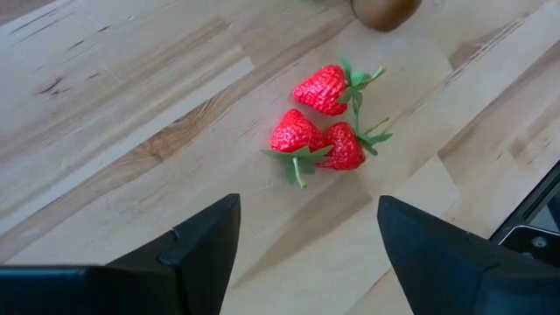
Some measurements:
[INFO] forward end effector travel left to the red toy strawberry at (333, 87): 78 mm
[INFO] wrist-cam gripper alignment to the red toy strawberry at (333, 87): right 21 mm, then up 38 mm
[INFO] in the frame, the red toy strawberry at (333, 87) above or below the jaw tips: above
